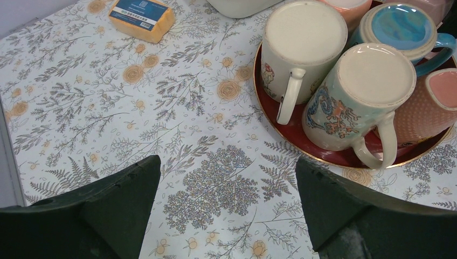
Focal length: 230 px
Query: The handle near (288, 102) is fixed in place; which horizontal direction should the decorated teal mug near (397, 25) be shifted to reach it? Answer in JSON.
Result: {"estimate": "left"}
Query: to avoid bumping into the pink mug near (426, 115), should the gripper go left or right? Answer in JSON.
Result: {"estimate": "left"}
Query: If you start at the handle and move toward the decorated teal mug near (397, 25) in the picture, do you go down or up? Answer in JSON.
Result: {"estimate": "up"}
Query: Assuming the pink mug near (426, 115) stays put, should the decorated teal mug near (397, 25) be carried down or up in the picture to reach it? Answer in JSON.
Result: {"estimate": "down"}
